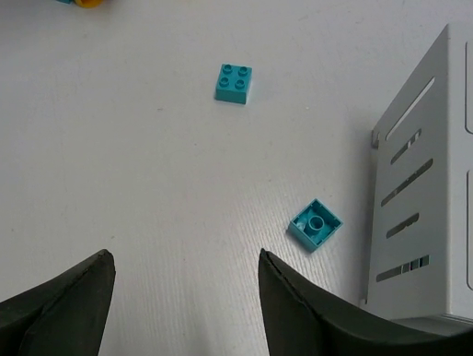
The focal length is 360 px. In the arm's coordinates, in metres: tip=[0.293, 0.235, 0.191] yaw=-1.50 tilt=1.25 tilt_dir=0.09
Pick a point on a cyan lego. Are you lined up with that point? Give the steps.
Cyan lego: at (316, 223)
Spot straight below the gripper: (204, 309)
Error right in the picture ≈ 0.098 m
Error up in the picture ≈ 0.072 m
Picture right, in the arm's axes = (cos(yaw), sin(yaw)) = (cos(-1.50), sin(-1.50)) = (0.071, -0.997)
Picture up, in the arm's axes = (-sin(yaw), cos(yaw)) = (0.997, 0.071)
Move = error right × picture right + error up × picture up = 0.098 × (0.071, -0.997) + 0.072 × (0.997, 0.071) = (0.079, -0.093) m
New position = tip + move = (0.293, 0.235) + (0.079, -0.093) = (0.372, 0.142) m
Distance to move = √(0.079² + (-0.093)²) = 0.122 m
Lined up (within 0.02 m)? 0.122 ≥ 0.02, so no
